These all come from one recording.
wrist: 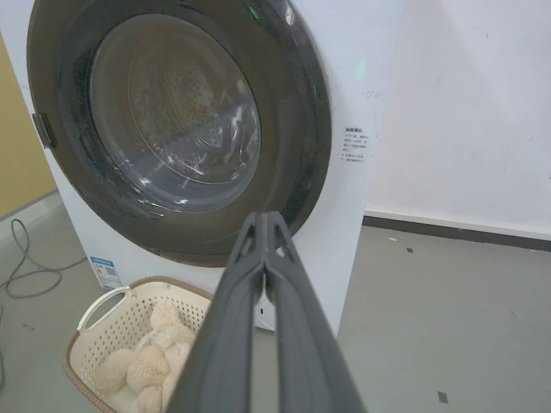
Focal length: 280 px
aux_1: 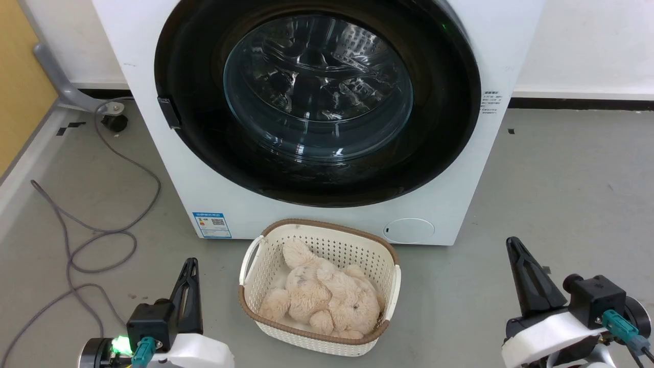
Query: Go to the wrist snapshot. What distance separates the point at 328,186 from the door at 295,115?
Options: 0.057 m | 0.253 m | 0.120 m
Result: 0.120 m
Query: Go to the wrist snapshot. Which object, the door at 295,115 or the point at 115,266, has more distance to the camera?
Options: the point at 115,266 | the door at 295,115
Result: the point at 115,266
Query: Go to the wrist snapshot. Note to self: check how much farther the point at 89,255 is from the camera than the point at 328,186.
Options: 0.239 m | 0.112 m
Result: 0.239 m
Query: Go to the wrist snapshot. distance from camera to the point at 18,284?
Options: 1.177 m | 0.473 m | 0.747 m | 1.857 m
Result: 0.747 m
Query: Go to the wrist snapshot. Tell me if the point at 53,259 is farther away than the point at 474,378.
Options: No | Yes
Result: Yes
